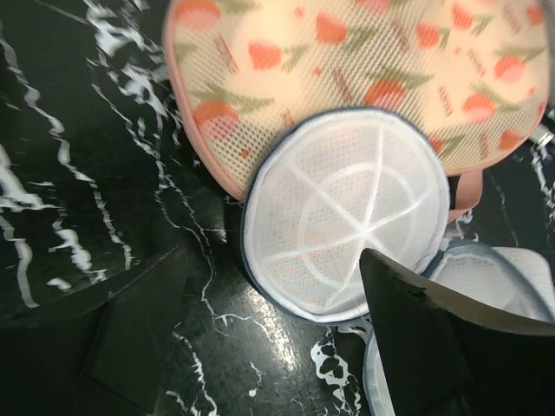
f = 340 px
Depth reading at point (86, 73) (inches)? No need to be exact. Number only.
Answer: 9
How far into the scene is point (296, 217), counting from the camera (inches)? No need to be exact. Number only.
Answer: 9
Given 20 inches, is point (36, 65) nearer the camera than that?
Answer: yes
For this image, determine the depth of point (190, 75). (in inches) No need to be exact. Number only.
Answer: 8
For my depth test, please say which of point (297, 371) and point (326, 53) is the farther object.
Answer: point (297, 371)
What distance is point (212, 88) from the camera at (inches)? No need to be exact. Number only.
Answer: 8
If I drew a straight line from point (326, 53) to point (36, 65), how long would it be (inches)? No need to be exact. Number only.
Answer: 7
